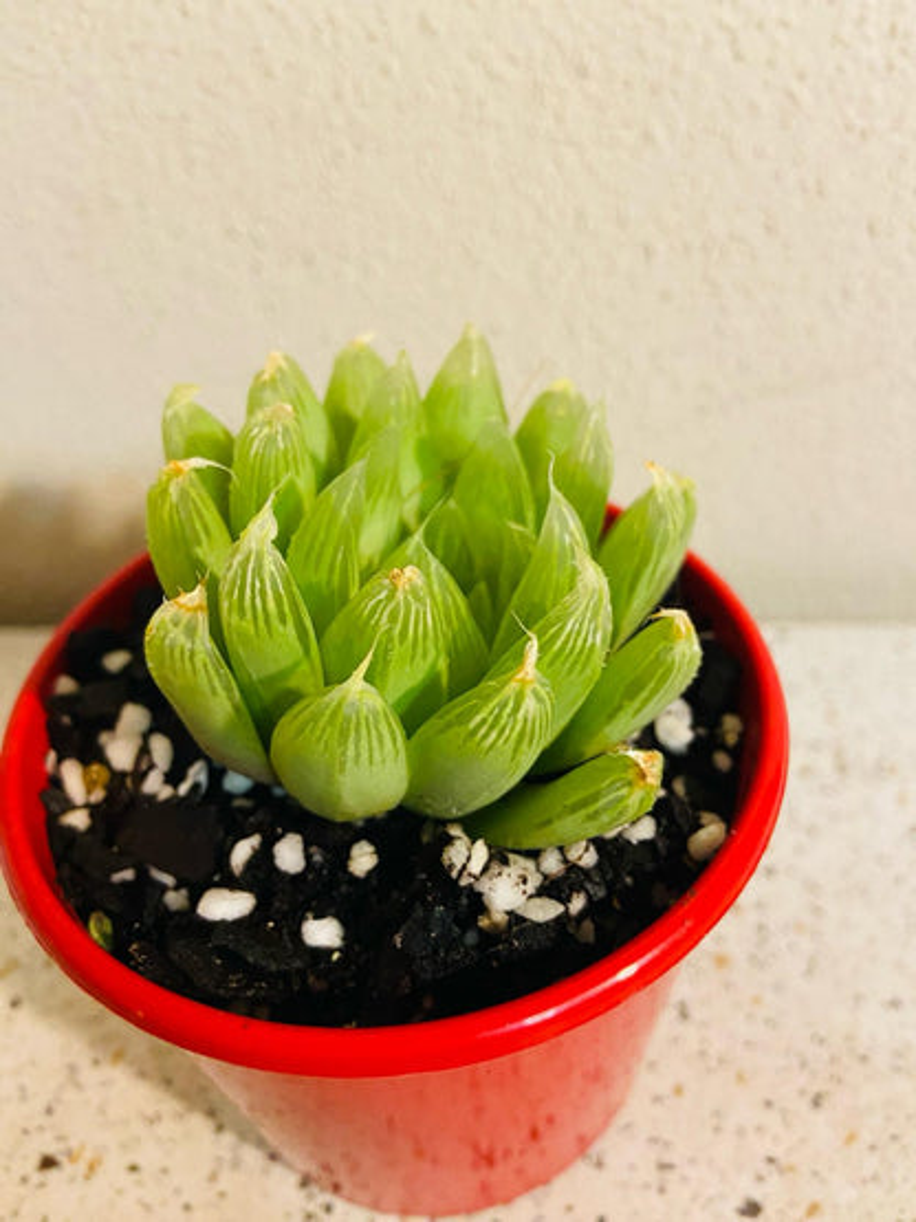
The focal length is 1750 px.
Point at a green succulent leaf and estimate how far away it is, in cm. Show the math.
Pixel: (267, 626)
Edges: (252, 520), (267, 740)
Span in the image = √((267 − 252)² + (740 − 520)²) = 221 px
Physical span ≈ 2.4 cm
Depth = focal length × physical span / span in the image = 1750 × 2.4 / 221 = 19.0 cm
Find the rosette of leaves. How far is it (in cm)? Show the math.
Pixel: (419, 595)
Edges: (159, 481), (661, 705)
Span in the image = √((661 − 159)² + (705 − 481)²) = 550 px
Physical span ≈ 6.2 cm
Depth = focal length × physical span / span in the image = 1750 × 6.2 / 550 = 19.7 cm
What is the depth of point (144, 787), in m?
0.219
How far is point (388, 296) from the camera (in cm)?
26.9
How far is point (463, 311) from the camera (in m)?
0.271
